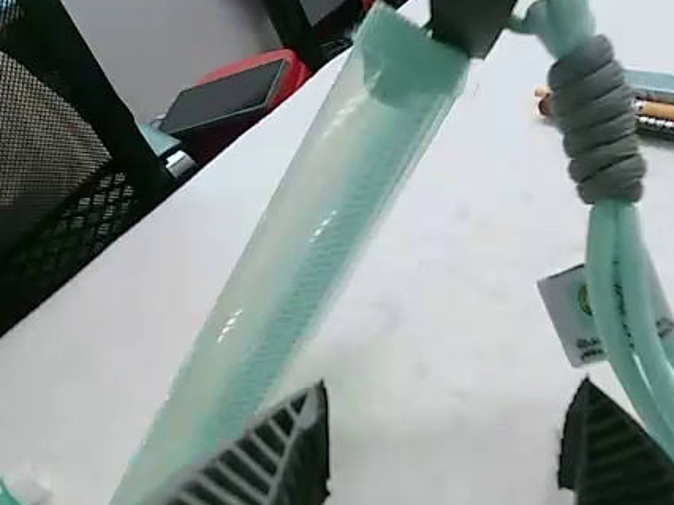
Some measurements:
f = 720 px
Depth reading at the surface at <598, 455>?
105 millimetres.
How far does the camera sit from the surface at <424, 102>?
154 millimetres.
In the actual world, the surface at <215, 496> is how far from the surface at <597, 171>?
95 millimetres.
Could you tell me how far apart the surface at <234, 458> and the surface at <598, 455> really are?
53 millimetres.
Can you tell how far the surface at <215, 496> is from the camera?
95 millimetres.
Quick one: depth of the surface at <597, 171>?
142 millimetres.
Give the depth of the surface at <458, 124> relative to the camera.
449 millimetres.
